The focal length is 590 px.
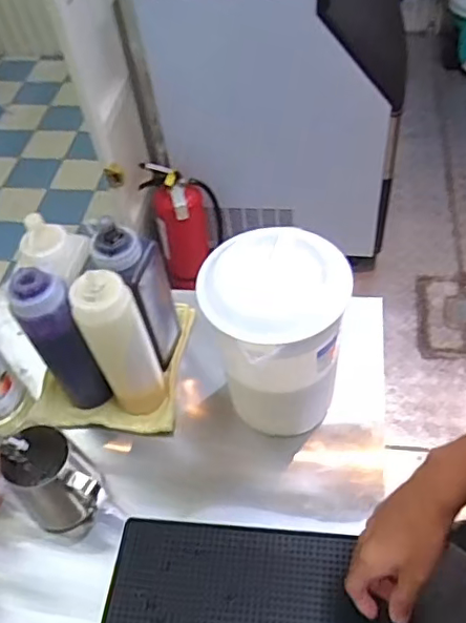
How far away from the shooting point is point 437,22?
8.124 ft

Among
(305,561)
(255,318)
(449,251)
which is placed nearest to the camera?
(255,318)

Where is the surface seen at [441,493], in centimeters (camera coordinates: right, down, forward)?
(18.4, 16.1, 50.6)

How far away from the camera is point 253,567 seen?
650 mm

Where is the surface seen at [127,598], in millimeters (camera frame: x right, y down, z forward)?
(-114, 313, 648)

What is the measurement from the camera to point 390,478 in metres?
1.50

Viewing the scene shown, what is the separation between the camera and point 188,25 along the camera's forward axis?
56.06 inches

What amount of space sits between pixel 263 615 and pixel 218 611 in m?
0.05

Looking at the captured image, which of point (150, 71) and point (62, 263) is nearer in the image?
point (62, 263)

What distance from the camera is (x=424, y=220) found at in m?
2.02

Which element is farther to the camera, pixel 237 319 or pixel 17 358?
pixel 17 358

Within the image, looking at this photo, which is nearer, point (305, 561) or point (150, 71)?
point (305, 561)

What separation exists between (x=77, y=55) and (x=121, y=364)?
90.4 centimetres

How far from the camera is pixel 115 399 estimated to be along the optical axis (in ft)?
2.58

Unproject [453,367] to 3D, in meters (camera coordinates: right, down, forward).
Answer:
(0.638, 0.161, 1.656)

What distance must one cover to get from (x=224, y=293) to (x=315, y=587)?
1.107 ft

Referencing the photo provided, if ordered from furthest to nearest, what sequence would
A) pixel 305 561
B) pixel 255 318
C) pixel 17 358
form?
1. pixel 17 358
2. pixel 305 561
3. pixel 255 318

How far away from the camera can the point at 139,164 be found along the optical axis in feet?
5.23

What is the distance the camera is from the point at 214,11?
54.13 inches

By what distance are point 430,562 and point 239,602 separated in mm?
233

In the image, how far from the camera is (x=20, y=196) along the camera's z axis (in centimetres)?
231.9

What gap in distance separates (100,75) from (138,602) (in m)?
1.18

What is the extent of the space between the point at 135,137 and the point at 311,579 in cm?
127.1
